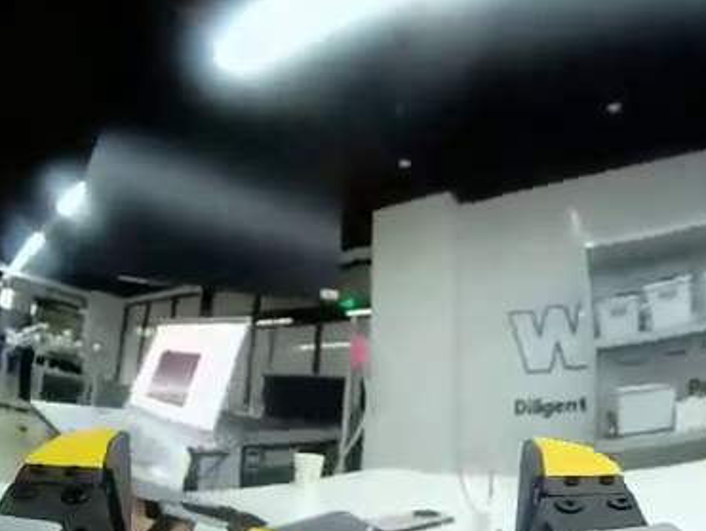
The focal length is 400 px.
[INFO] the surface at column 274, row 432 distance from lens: 8 ft
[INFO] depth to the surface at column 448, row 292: 9 ft
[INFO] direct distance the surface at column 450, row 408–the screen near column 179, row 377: 7 ft
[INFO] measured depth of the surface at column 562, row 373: 8 ft
